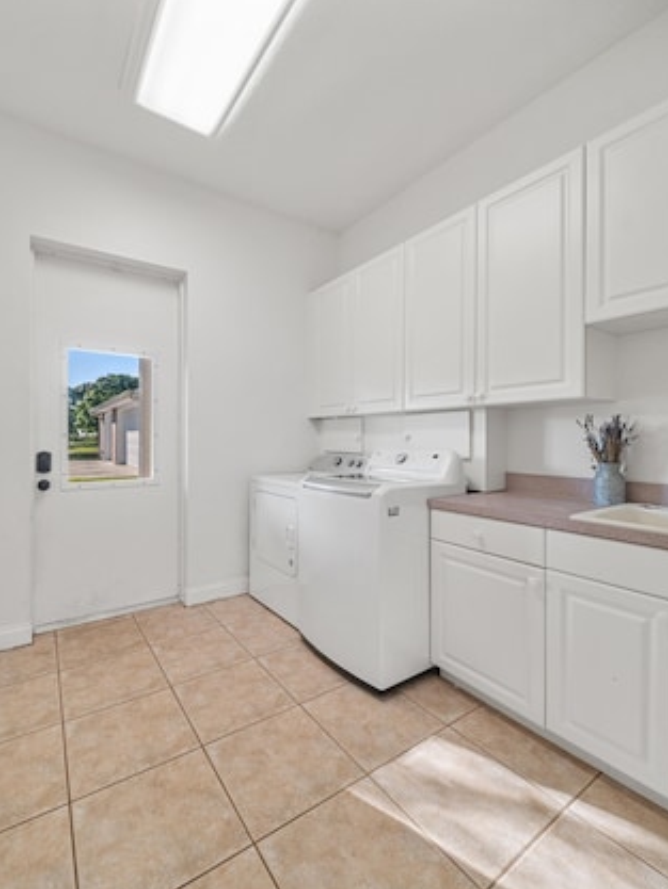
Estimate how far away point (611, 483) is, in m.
1.793
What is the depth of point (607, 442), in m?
1.833
